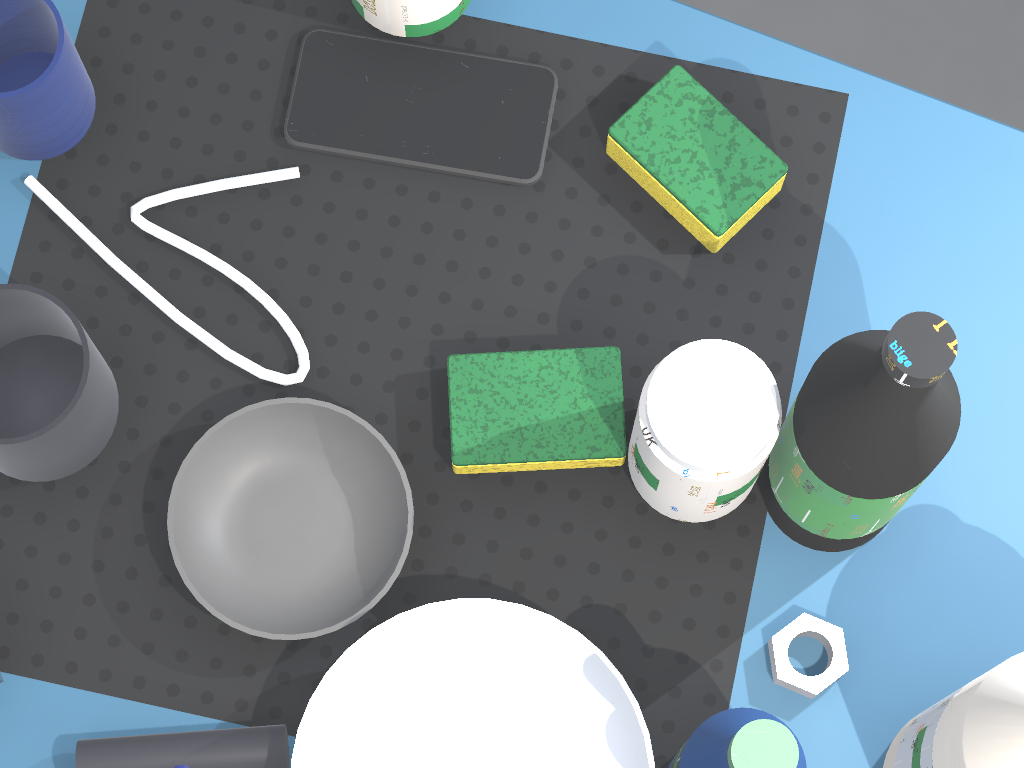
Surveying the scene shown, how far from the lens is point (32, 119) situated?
50.98 inches

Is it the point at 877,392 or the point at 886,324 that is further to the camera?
the point at 886,324

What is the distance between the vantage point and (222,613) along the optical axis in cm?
126.3

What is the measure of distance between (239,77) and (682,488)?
1.205ft

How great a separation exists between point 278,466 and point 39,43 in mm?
282

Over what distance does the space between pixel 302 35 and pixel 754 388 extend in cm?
37.0

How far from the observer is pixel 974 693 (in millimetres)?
1052

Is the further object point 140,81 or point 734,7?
point 734,7

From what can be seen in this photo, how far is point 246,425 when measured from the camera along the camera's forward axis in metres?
1.29

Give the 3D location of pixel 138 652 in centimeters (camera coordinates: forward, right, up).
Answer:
(128.8, -20.3, -14.6)

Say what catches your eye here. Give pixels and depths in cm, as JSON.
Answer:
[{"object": "jar", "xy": [703, 430], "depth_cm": 117.7}, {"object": "sponge", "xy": [695, 158], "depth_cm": 131.7}]

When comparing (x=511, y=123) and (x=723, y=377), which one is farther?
(x=511, y=123)

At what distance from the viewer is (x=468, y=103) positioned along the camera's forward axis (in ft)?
4.45

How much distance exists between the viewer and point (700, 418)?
46.40 inches

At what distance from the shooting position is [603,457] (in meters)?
1.29

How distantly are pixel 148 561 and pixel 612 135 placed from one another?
0.35 metres

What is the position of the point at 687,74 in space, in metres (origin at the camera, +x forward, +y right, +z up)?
(1.328, 0.098, 0.173)

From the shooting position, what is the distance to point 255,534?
129.9cm
